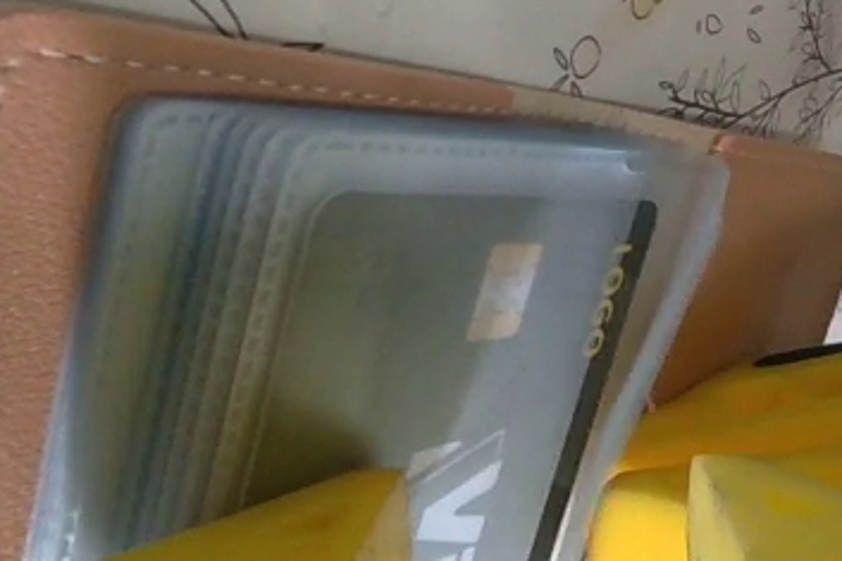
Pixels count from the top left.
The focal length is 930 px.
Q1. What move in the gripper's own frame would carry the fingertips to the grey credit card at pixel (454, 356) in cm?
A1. left by 1.0 cm; up by 1.1 cm; forward by 1.0 cm

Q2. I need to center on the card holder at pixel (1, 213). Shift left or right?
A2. left

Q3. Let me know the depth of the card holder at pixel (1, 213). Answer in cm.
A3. about 6.6 cm

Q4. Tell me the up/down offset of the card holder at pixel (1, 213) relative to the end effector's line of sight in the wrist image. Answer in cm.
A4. up by 4.0 cm

